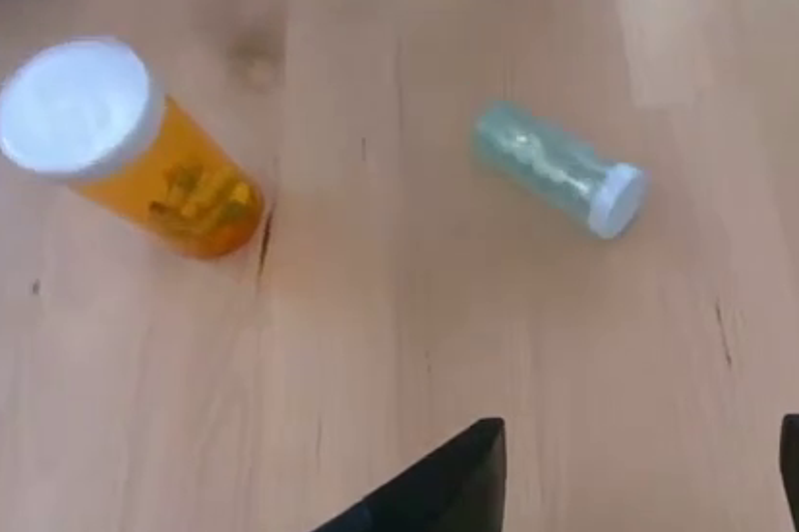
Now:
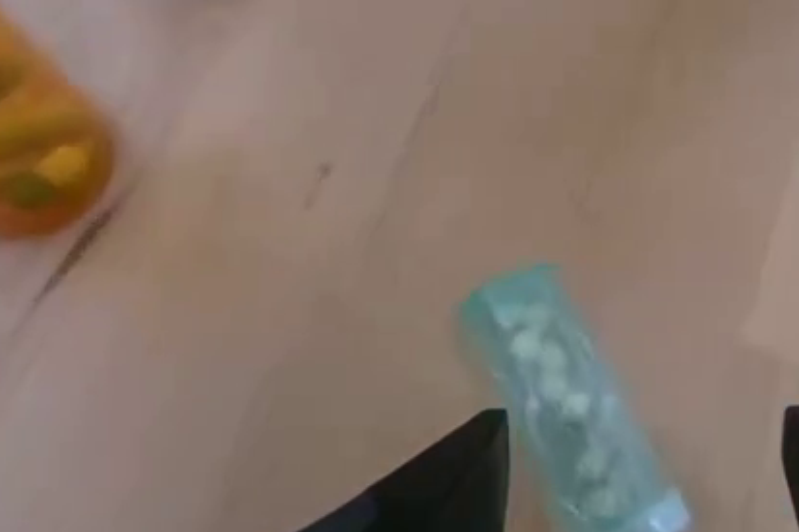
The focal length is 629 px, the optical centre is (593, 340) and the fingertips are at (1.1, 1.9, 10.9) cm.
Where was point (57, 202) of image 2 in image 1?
[245, 219]
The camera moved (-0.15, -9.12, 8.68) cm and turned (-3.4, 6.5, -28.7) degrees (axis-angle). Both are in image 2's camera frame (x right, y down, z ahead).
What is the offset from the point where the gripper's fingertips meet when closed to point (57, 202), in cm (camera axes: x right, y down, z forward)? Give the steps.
In image 1: (245, 219)
Lens distortion: small
Without the rotation = (245, 219) rotated by (3.4, -6.5, 28.7) degrees = (262, -13)
Disparity in y = -13 − 202 = -215 px
Pixels from centre = -13 − 340 = -353 px
Depth = (focal length × move down − pixels from centre × move ahead) / disparity = (629 × (-9.12) − (-353) × 8.68) / (-215) = (-5736.48 − (-3064.04)) / (-215) = -2672.44 / (-215) = 12.4 cm
Right of the camera ≈ -10.7 cm
Down from the camera ≈ -2.8 cm
From the fingertips = (right, down, depth) − fingertips = (-10.7, -2.8, 12.4) − (1.1, 1.9, 10.9) = (-11.8, -4.7, 1.5) cm
Between the fingers? no
